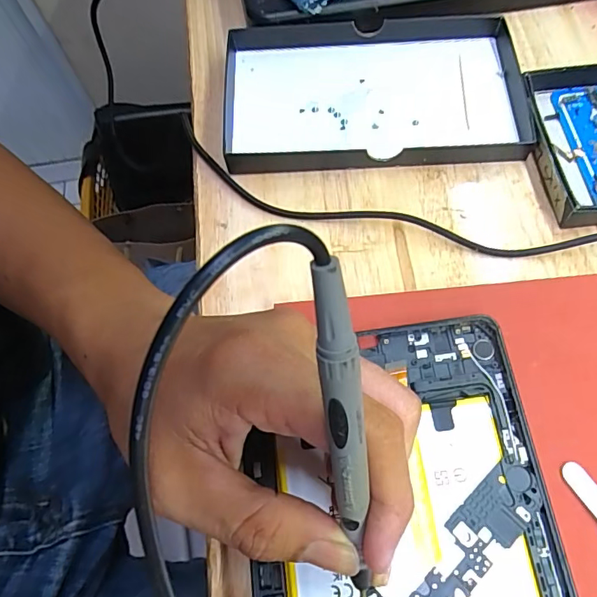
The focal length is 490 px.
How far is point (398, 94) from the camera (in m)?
0.286
